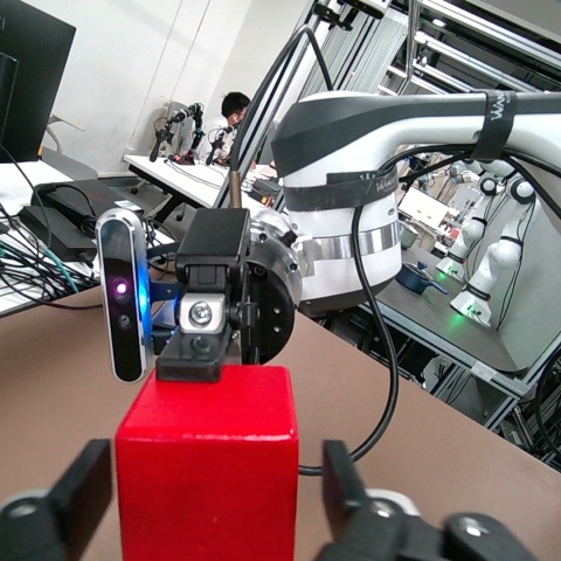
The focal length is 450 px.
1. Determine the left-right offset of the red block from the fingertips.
left 0.1 centimetres
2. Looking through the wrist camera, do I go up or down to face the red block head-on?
up
